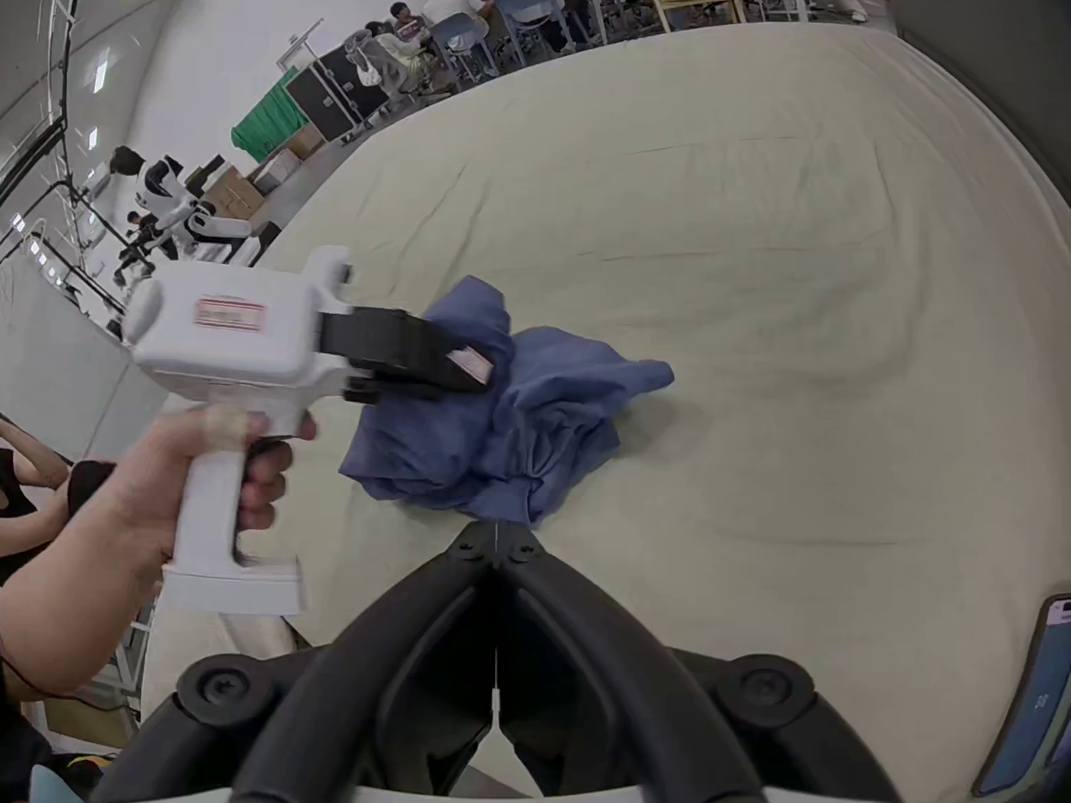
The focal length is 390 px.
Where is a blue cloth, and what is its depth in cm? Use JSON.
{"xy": [502, 453], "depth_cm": 28.1}
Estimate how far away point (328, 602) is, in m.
0.31
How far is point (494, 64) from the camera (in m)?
2.94
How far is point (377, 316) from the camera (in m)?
0.22
